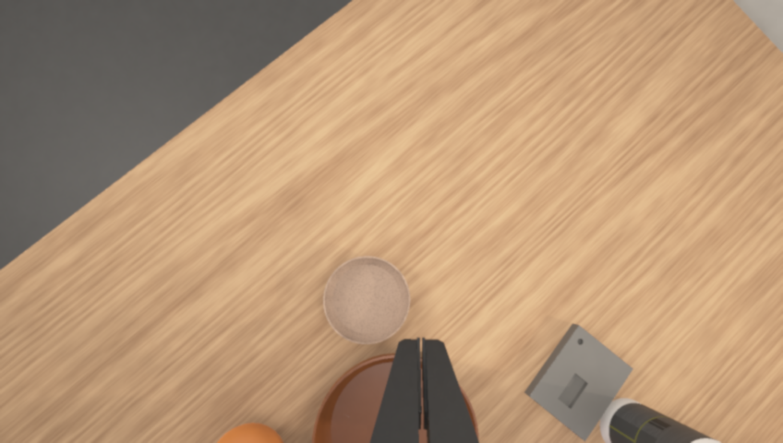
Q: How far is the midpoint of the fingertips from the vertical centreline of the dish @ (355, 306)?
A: 13 mm
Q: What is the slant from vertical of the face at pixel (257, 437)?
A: 22 degrees
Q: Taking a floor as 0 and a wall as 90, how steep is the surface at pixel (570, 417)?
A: 0 degrees
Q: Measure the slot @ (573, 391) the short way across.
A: 16 mm
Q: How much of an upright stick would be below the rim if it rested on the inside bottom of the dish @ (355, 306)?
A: 12 mm
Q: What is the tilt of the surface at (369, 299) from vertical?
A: 90 degrees
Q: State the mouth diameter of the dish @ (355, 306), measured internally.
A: 81 mm
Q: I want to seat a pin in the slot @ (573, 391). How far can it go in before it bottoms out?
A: 5 mm
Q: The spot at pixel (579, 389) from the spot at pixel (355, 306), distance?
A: 240 mm
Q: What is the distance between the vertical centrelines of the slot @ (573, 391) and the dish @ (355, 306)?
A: 224 mm
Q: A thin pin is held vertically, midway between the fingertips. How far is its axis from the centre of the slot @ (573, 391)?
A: 219 mm
